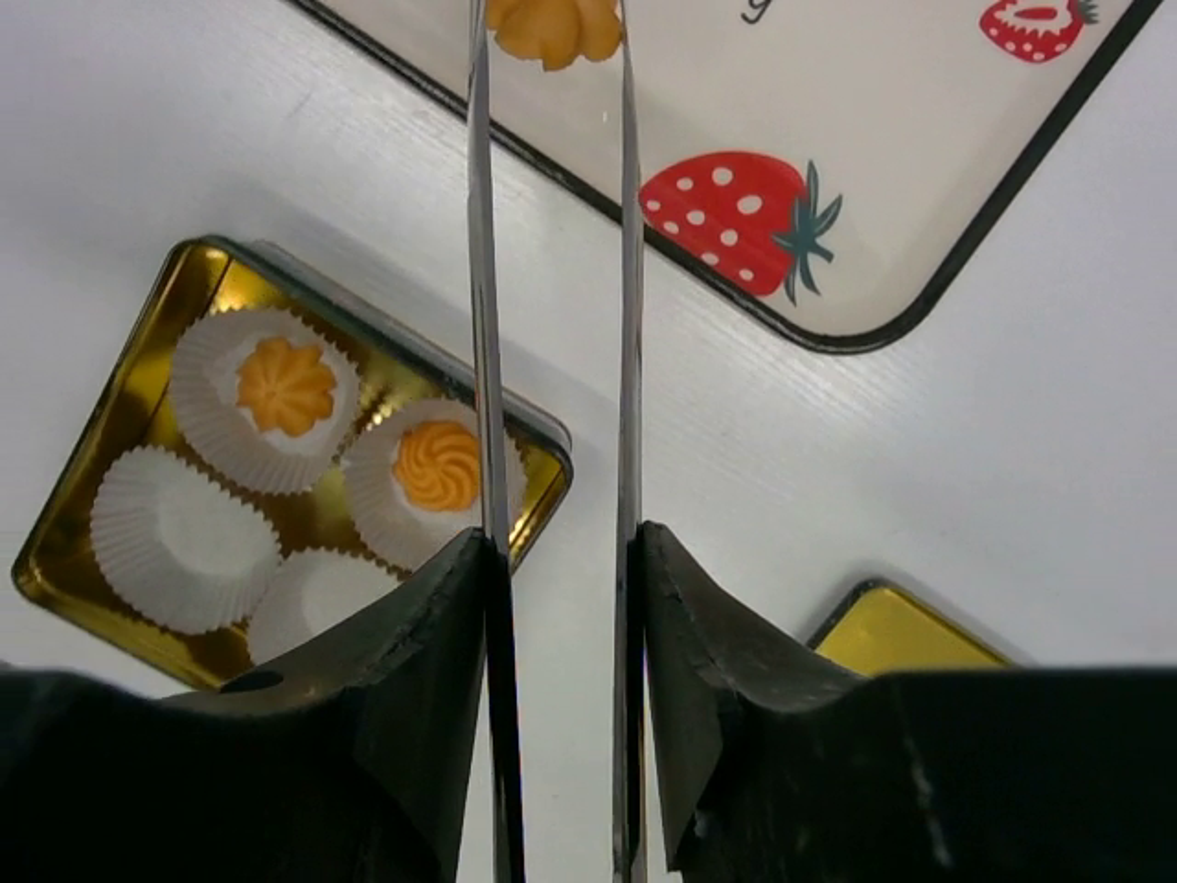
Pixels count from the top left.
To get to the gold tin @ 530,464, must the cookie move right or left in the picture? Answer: right
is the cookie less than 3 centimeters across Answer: no
